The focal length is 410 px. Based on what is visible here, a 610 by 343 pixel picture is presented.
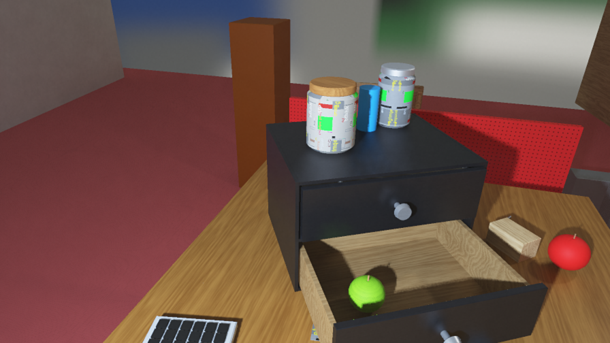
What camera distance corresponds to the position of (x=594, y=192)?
2.364 meters

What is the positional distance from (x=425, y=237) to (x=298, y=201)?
1.145ft

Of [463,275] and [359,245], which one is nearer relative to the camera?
[463,275]

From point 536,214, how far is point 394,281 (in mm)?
457

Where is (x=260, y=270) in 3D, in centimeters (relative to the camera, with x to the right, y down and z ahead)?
(-8.4, 18.6, 77.6)

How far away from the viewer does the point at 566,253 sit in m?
0.763

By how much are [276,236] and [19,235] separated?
223.5 cm

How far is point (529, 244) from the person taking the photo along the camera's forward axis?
0.798m

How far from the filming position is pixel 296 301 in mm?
707

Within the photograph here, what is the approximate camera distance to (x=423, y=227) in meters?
0.844

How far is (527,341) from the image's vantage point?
63.9cm

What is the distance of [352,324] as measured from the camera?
1.735ft

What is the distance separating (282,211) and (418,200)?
0.809 feet

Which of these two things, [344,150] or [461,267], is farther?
[461,267]

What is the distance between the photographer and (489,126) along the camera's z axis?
1.243 m

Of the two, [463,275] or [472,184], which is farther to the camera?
[463,275]

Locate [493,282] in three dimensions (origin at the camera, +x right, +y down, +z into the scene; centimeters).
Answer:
(31.9, 18.8, 69.8)
